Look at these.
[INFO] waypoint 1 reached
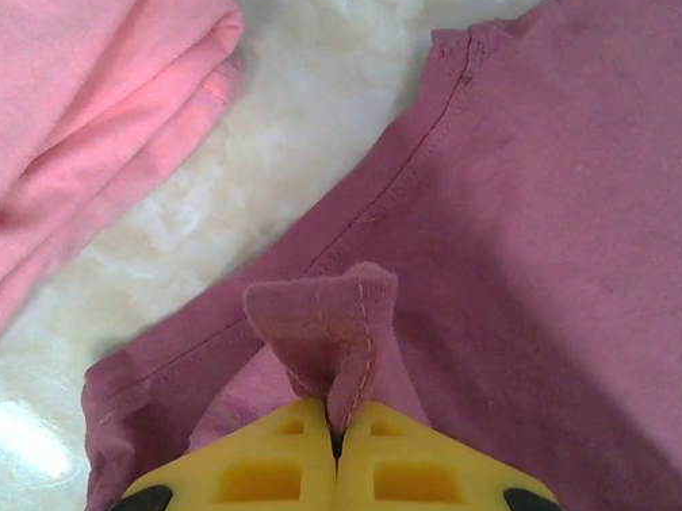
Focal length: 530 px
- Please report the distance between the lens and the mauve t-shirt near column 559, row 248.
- 22.8 cm
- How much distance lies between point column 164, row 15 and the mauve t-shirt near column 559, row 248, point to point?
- 17.8 cm
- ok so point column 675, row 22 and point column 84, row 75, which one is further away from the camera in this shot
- Point column 675, row 22
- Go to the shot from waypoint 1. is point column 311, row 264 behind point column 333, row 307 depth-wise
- Yes
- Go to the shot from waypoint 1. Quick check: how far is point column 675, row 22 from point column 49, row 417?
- 30.5 cm
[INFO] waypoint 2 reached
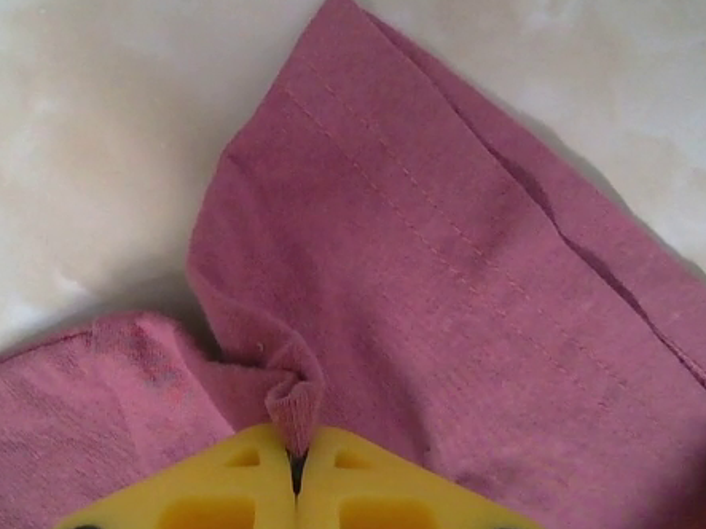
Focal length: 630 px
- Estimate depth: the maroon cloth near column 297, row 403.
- 9.0 cm
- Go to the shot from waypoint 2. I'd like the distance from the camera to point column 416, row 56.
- 12.0 cm
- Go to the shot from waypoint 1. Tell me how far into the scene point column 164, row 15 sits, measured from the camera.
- 16.8 cm
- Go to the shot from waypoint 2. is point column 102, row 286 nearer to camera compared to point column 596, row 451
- Yes
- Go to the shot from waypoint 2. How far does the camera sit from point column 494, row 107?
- 12.6 cm
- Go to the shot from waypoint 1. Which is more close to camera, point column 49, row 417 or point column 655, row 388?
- Point column 49, row 417
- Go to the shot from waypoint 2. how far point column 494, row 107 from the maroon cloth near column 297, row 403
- 7.2 cm
